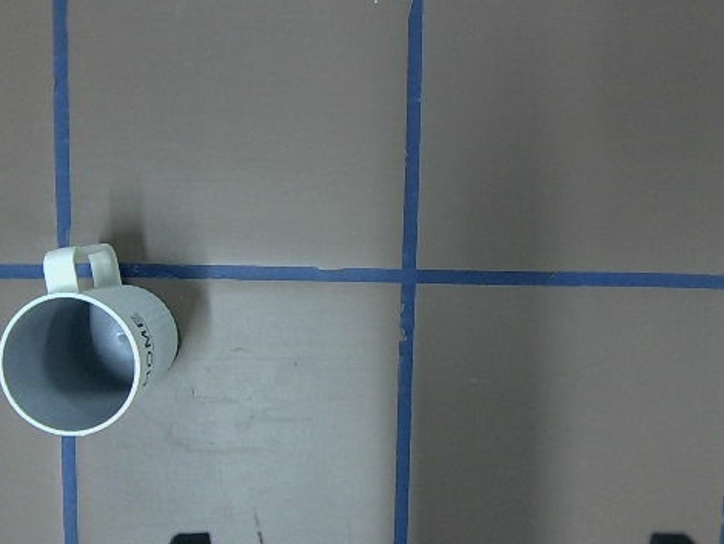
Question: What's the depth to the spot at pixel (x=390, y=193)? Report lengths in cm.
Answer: 49.5cm.

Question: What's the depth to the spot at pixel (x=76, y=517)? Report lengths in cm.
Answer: 51.6cm.

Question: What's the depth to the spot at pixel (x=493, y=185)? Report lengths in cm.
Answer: 49.4cm.

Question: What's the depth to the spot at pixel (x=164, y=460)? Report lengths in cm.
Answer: 51.3cm.

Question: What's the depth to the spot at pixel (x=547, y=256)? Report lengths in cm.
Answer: 49.8cm.

